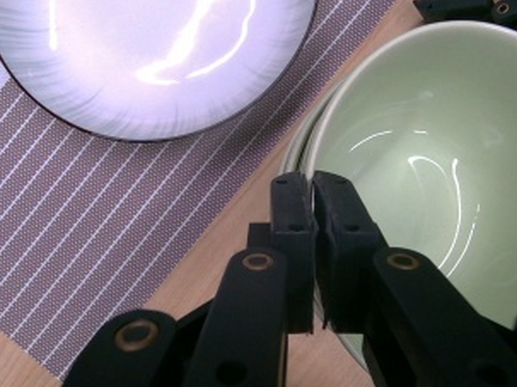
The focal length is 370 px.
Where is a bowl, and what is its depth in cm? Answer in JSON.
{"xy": [140, 55], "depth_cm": 21.8}
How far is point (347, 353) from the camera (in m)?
0.22
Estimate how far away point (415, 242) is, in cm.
19.9
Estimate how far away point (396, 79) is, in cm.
15.5
